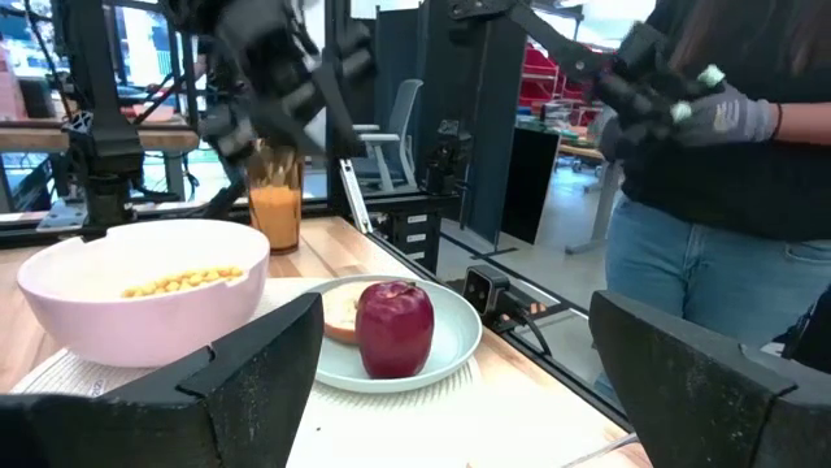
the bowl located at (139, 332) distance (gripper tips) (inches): 12
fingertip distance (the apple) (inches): 9
